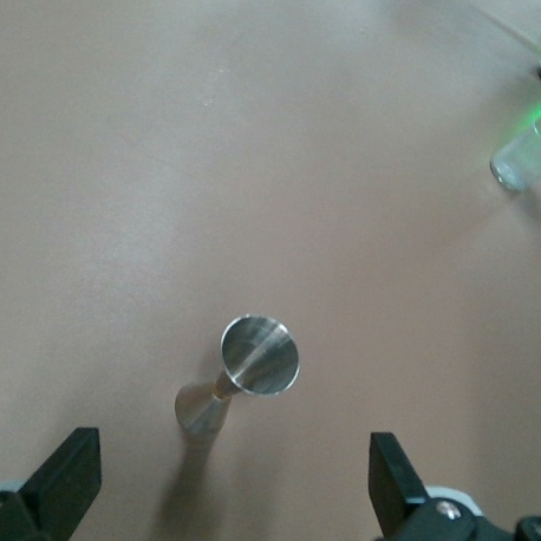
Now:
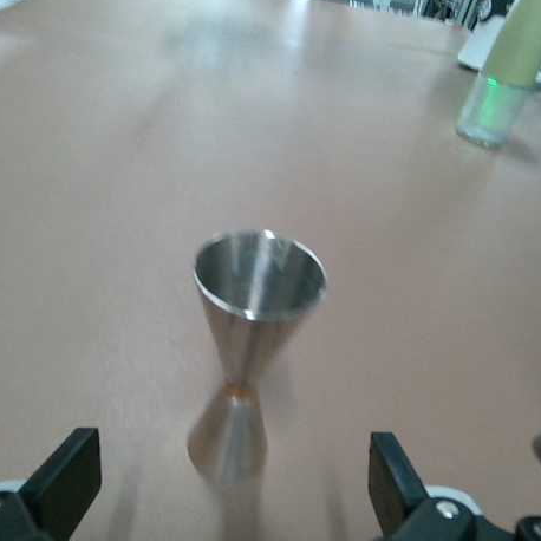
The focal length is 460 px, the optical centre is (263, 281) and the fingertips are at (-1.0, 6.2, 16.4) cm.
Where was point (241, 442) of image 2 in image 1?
[211, 415]
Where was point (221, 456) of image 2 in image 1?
[194, 417]
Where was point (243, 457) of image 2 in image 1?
[210, 423]
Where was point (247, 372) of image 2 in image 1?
[230, 390]
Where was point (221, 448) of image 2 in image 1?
[196, 413]
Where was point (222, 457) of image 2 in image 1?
[195, 417]
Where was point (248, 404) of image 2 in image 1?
[224, 400]
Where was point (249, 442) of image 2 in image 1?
[217, 417]
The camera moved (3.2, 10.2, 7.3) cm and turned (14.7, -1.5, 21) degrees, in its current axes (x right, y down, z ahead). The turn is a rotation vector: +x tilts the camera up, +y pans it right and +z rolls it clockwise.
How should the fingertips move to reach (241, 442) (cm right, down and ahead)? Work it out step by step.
Match in image 1: (211, 415)
Lens distortion: small
Corrected for the turn = (211, 415) rotated by (-14.7, 1.5, -21) degrees = (298, 563)
Shift in y = 563 - 442 = 121 px
Pixels from centre = 563 - 281 = 282 px
Depth = (focal length * move down - pixels from centre * move ahead) / shift = (460 * 10.2 - 282 * 7.3) / 121 = (4692 - 2058.6) / 121 = 2633.4 / 121 = 21.8 cm
Right of the camera = (x - centre x) * depth / focal length = (241 - 263) * 21.8 / 460 = -1.0 cm
Down from the camera = (y - centre y) * depth / focal length = (442 - 281) * 21.8 / 460 = 7.6 cm
From the fingertips = (right, down, depth) - fingertips = (-1.0, 7.6, 21.8) - (-1.0, 6.2, 16.4) = (0.0, 1.4, 5.4) cm
Is that point where the fingertips would close? no
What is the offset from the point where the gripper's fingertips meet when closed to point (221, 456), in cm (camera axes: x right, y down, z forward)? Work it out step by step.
Match in image 1: (194, 417)
Lens distortion: small
Corrected for the turn = (194, 417) rotated by (-14.7, 1.5, -21) degrees = (281, 572)
Shift in y = 572 - 456 = 116 px
Pixels from centre = 572 - 281 = 291 px
Depth = (focal length * move down - pixels from centre * move ahead) / shift = (460 * 10.2 - 291 * 7.3) / 116 = (4692 - 2124.3) / 116 = 2567.7 / 116 = 22.1 cm
Right of the camera = (x - centre x) * depth / focal length = (221 - 263) * 22.1 / 460 = -2.0 cm
Down from the camera = (y - centre y) * depth / focal length = (456 - 281) * 22.1 / 460 = 8.4 cm
From the fingertips = (right, down, depth) - fingertips = (-2.0, 8.4, 22.1) - (-1.0, 6.2, 16.4) = (-1.0, 2.2, 5.7) cm
Is that point where the fingertips would close? no
